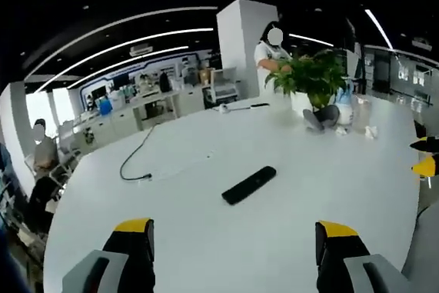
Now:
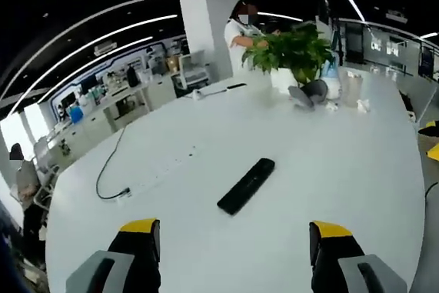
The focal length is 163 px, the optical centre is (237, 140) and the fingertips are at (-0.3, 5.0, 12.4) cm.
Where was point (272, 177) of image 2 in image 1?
[273, 181]
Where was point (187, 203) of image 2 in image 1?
[197, 193]
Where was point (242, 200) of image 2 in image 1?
[243, 195]
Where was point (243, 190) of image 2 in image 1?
[246, 188]
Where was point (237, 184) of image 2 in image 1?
[242, 182]
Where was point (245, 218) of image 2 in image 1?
[243, 209]
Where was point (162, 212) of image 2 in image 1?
[173, 199]
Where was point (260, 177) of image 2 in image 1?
[262, 180]
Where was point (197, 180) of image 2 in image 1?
[209, 176]
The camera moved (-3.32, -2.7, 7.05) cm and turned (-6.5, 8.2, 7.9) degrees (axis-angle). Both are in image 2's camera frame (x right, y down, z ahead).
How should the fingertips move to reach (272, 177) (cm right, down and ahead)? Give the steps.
In image 1: (273, 181)
Lens distortion: small
Without the rotation = (273, 181) rotated by (6.5, -8.2, -7.9) degrees = (252, 158)
Shift in x = 252 - 272 = -20 px
Pixels from centre = 252 - 237 = 15 px
Depth = (focal length * move right - pixels from centre * move ahead) / shift = (163 * (-3.32) - 15 * 7.05) / (-20) = (-541.16 - 105.75) / (-20) = -646.91 / (-20) = 32.3 cm
Right of the camera ~ 7.2 cm
Down from the camera ~ 7.5 cm
From the fingertips = (right, down, depth) - fingertips = (7.2, 7.5, 32.3) - (-0.3, 5.0, 12.4) = (7.5, 2.5, 19.9) cm
Would closing now pinch that exact spot? no
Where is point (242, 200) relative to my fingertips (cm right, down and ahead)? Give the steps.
In image 1: (243, 195)
Lens distortion: small
Without the rotation = (243, 195) rotated by (6.5, -8.2, -7.9) degrees = (226, 175)
Shift in y = 175 - 200 = -25 px
Pixels from centre = 175 - 140 = 35 px
Depth = (focal length * move down - pixels from centre * move ahead) / shift = (163 * (-2.7) - 35 * 7.05) / (-25) = (-440.1 - 246.75) / (-25) = -686.85 / (-25) = 27.5 cm
Right of the camera ~ 0.9 cm
Down from the camera ~ 10.5 cm
From the fingertips = (right, down, depth) - fingertips = (0.9, 10.5, 27.5) - (-0.3, 5.0, 12.4) = (1.2, 5.5, 15.1) cm
Would closing now pinch that exact spot? no
